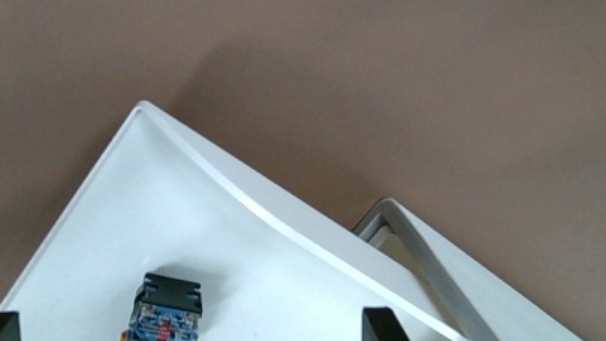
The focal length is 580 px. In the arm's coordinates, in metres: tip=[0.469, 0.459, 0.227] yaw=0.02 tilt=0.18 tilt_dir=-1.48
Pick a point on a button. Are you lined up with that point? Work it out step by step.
Button: pixel (154, 338)
Spot straight below the gripper: (200, 167)
Gap right in the picture ~ -0.027 m
Gap up in the picture ~ -0.098 m
Picture right, in the arm's axes = (cos(yaw), sin(yaw)) = (cos(0.02), sin(0.02)) = (1.000, 0.020)
Picture up, in the arm's axes = (-sin(yaw), cos(yaw)) = (-0.020, 1.000)
Move = gap right * picture right + gap up * picture up = -0.027 * (1.000, 0.020) + (-0.098) * (-0.020, 1.000) = (-0.025, -0.099) m
Goal = tip + move = (0.469, 0.459) + (-0.025, -0.099) = (0.444, 0.360) m
Distance to move = sqrt((-0.025)**2 + (-0.099)**2) = 0.102 m
Lined up (within 0.02 m)? 0.102 >= 0.02, so no
